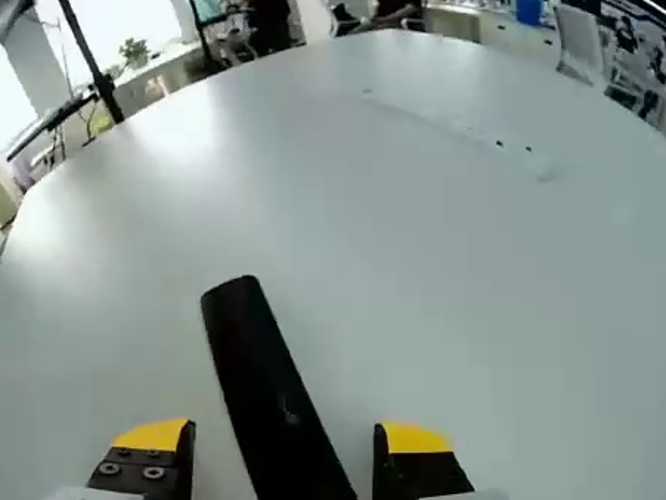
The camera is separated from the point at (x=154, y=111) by 57.0 centimetres.
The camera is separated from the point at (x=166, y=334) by 17.3 centimetres.
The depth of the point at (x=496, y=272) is 17.8 centimetres.
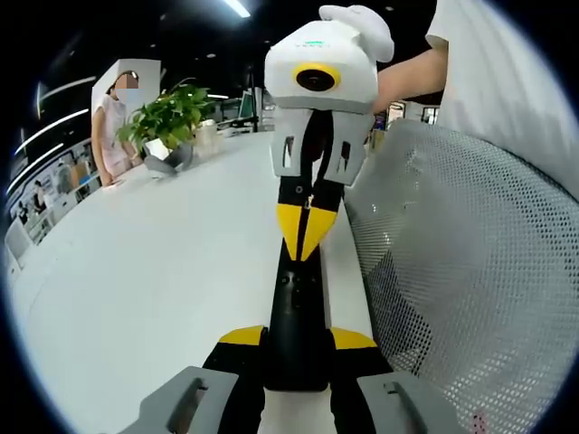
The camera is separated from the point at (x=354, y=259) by 19.1 centimetres.
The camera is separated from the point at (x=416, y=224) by 15.2 centimetres.
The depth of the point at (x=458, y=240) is 10.6 centimetres.
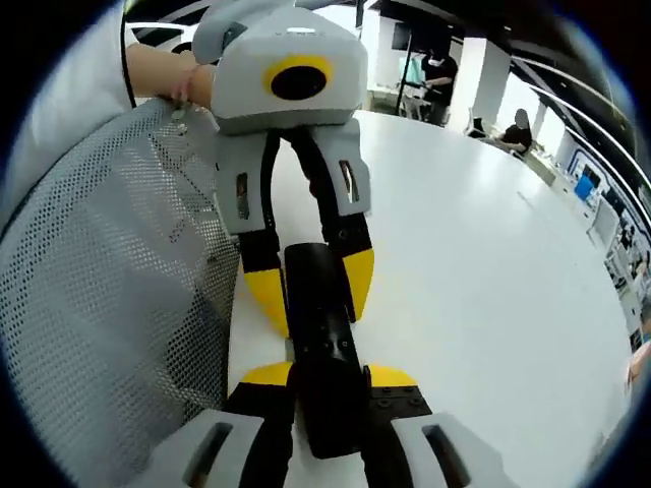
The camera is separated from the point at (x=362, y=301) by 14.0 centimetres.
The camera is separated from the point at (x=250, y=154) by 10.3 centimetres.
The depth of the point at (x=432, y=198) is 25.9 centimetres.
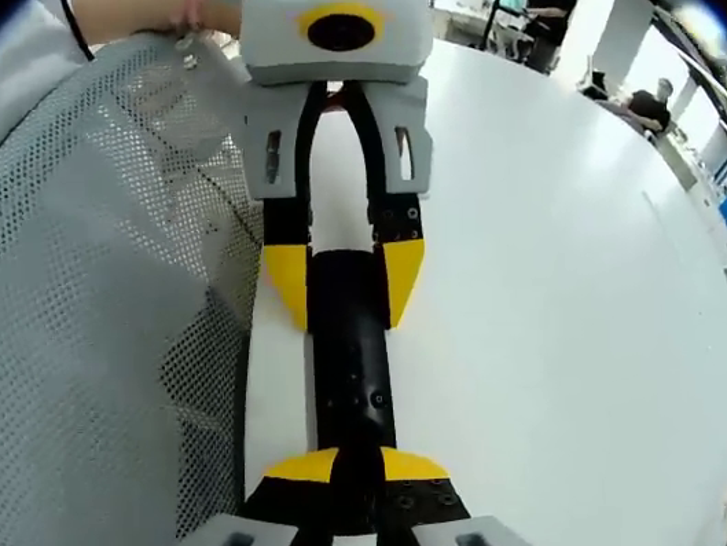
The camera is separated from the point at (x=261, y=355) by 14.8 centimetres.
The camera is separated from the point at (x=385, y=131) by 12.5 centimetres.
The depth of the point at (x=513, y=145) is 28.3 centimetres.
